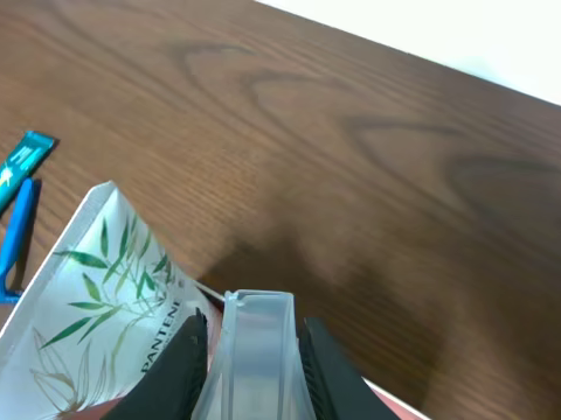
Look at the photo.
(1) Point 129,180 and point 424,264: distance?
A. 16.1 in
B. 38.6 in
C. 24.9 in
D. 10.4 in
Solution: D
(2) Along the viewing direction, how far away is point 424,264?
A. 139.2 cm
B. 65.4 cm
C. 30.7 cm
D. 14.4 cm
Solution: C
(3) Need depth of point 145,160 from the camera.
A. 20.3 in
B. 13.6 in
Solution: B
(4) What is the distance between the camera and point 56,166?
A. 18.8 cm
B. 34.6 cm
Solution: B
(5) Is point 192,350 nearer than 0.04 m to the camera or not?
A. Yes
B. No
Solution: B
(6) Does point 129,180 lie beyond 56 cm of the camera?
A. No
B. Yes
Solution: A
